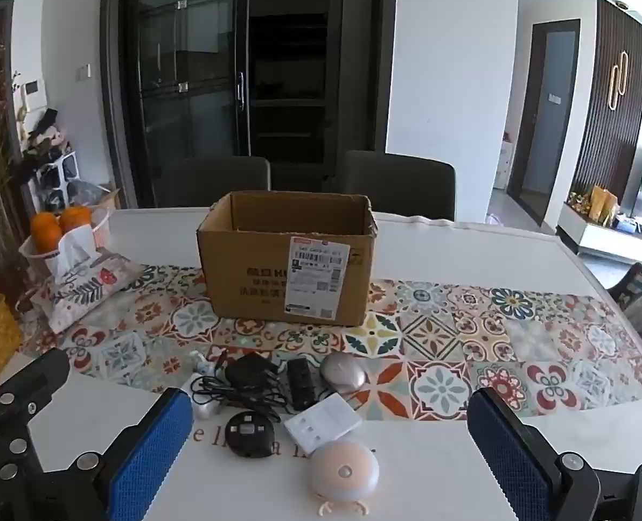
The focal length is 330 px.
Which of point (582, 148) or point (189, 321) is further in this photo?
point (582, 148)

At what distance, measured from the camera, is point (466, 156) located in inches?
59.88

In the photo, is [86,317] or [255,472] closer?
[255,472]

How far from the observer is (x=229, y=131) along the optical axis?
65.74 inches

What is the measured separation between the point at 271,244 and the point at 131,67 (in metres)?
1.830

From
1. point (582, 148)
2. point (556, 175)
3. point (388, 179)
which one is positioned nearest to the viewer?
point (388, 179)

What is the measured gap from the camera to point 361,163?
38.82 inches

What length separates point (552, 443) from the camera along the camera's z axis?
29.7 cm

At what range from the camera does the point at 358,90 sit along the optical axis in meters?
1.603

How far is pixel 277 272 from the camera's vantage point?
0.444 meters

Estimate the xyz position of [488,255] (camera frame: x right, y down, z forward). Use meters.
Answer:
(0.378, -0.019, 0.686)

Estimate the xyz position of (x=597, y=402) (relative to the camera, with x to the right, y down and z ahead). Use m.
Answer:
(0.419, 0.202, 0.336)

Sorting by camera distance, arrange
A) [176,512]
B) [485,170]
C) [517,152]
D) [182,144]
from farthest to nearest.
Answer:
[517,152] > [182,144] > [485,170] > [176,512]

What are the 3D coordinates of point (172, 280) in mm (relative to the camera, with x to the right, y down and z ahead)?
(-281, 33, 585)

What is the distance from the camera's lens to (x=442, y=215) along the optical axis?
3.167 ft

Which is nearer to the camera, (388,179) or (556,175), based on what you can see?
(388,179)

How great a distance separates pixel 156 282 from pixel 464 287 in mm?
583

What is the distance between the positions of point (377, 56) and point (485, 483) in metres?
1.642

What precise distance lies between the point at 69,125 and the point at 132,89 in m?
0.499

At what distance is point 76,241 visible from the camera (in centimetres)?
48.0

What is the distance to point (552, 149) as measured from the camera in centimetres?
299.6

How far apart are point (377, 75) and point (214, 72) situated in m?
0.836

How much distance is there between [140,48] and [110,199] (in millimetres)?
930
